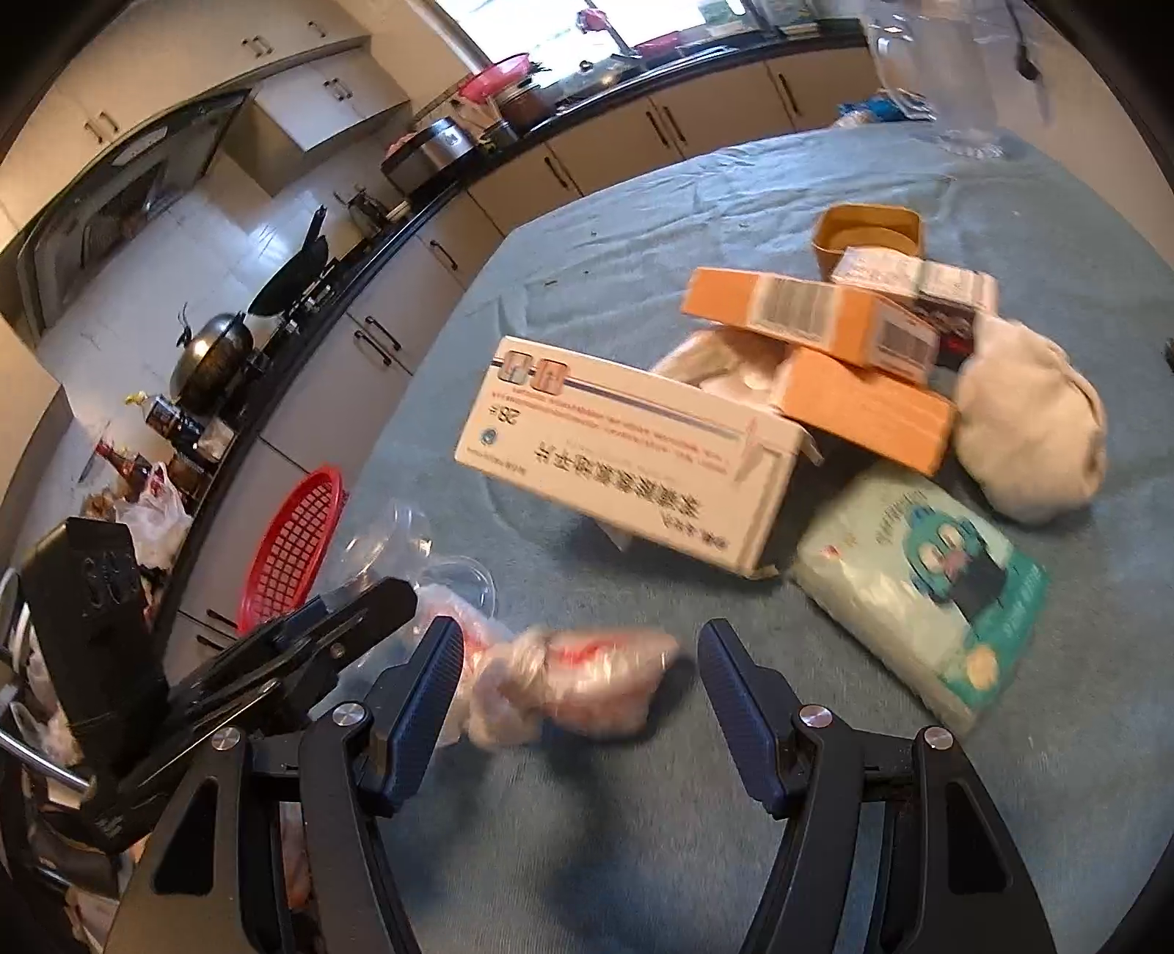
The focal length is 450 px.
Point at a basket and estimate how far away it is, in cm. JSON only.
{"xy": [291, 551], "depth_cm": 45.6}
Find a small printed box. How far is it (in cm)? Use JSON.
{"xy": [666, 461], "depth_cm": 14.0}
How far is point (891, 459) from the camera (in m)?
0.112
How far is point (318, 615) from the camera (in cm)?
18.0
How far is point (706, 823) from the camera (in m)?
0.109
